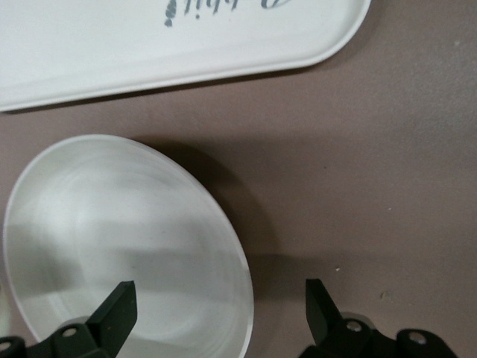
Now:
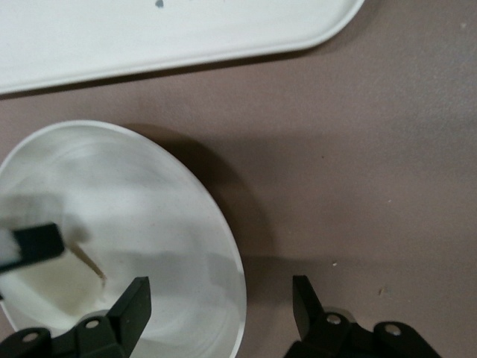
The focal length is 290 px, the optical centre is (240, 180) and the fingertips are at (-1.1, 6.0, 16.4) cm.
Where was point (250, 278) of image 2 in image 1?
[256, 275]
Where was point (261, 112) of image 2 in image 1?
[266, 125]
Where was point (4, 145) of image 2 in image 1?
[23, 157]
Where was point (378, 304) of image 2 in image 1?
[380, 308]
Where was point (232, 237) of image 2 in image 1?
[237, 237]
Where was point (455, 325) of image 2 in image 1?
[454, 327]
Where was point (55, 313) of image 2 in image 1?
[69, 314]
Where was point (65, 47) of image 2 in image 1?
[78, 64]
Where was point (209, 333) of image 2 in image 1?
[218, 334]
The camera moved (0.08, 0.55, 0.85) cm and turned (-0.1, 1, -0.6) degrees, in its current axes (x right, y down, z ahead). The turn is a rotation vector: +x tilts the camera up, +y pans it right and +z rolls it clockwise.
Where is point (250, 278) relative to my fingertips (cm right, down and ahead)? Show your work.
Same point in image 1: (256, 275)
Lens distortion: small
With the camera's turn undone = (256, 275) rotated by (0.1, -1, 0.6) degrees = (250, 275)
Parallax in y = 275 - 278 = -3 px, too small to triangulate
Depth by eye ≈ 18.3 cm
Right of the camera = (x - centre x) · depth / focal length = (250 - 240) · 18.3 / 290 = 0.6 cm
Down from the camera = (y - centre y) · depth / focal length = (278 - 180) · 18.3 / 290 = 6.2 cm
From the fingertips = (right, down, depth) - fingertips = (0.6, 6.2, 18.3) - (-1.1, 6.0, 16.4) = (1.7, 0.2, 1.9) cm
Is that point where the fingertips would close? no
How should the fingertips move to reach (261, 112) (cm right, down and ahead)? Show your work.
Same point in image 1: (266, 125)
Lens distortion: small
With the camera's turn undone = (266, 125) rotated by (0.1, -1, 0.6) degrees = (261, 125)
Parallax in y = 125 - 112 = 13 px
Pixels from centre = 125 - 180 = -55 px
Depth = (focal length · move down - pixels from centre · move ahead) / parallax = (290 · 0.55 - (-55) · 0.85) / 13 = (159.5 - (-46.75)) / 13 = 206.25 / 13 = 15.9 cm
Right of the camera = (x - centre x) · depth / focal length = (261 - 240) · 15.9 / 290 = 1.2 cm
Down from the camera = (y - centre y) · depth / focal length = (112 - 180) · 15.9 / 290 = -3.7 cm
From the fingertips = (right, down, depth) - fingertips = (1.2, -3.7, 15.9) - (-1.1, 6.0, 16.4) = (2.3, -9.7, -0.5) cm
Is that point where the fingertips would close? no
